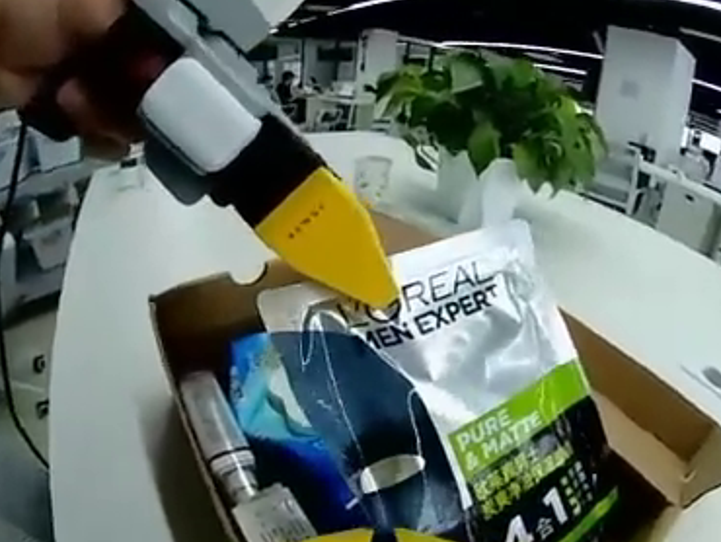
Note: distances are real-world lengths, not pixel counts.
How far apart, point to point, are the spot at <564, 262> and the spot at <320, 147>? roughly 956 mm
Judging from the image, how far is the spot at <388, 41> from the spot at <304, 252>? Just about 7050 mm.
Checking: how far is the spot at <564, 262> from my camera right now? About 580 mm from the camera.
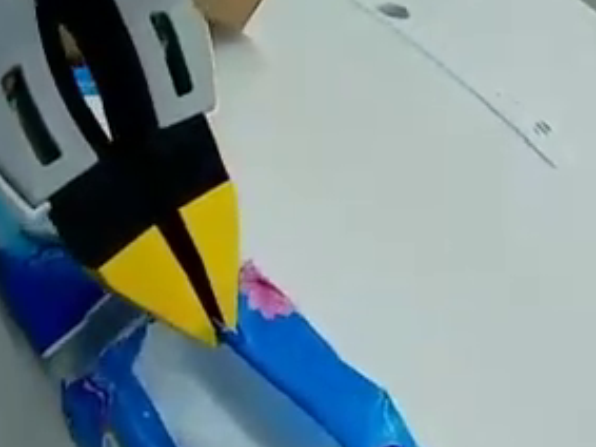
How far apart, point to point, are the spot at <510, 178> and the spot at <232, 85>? roughly 224 mm
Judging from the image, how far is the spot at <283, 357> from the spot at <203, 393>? Just about 30 mm.
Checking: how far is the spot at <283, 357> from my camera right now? About 137 mm from the camera.
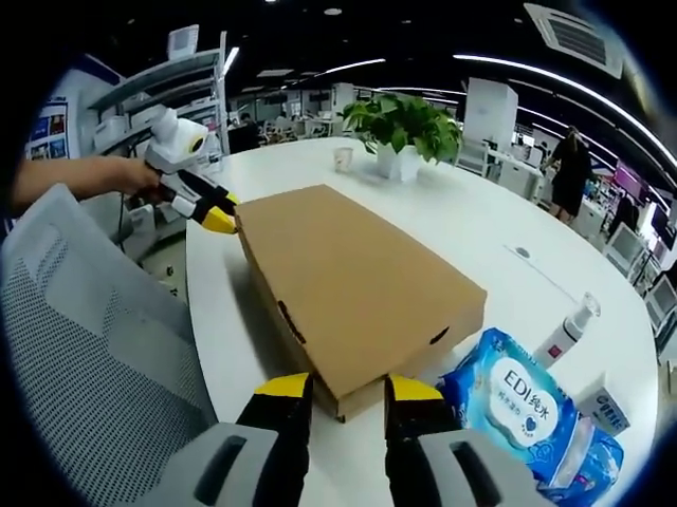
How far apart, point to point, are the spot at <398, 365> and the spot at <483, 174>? roughly 3278 mm
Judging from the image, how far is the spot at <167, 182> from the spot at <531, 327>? Just about 536 mm.
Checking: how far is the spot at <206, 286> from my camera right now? About 295 mm from the camera.
